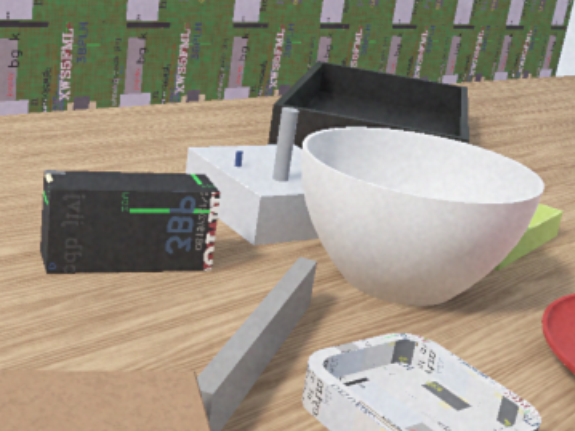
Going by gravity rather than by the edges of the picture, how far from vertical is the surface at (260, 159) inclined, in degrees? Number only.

90

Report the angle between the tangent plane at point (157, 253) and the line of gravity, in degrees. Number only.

0

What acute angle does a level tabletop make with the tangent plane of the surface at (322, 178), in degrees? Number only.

85

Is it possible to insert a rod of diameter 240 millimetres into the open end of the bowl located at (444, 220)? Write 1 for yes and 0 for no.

0

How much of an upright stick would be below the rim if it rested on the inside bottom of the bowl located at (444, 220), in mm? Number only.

61

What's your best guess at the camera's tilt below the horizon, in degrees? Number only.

19

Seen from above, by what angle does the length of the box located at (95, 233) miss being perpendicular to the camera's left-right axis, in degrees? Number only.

67

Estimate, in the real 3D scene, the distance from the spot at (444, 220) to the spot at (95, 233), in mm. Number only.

157

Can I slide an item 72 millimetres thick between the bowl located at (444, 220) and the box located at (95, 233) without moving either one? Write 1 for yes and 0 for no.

0

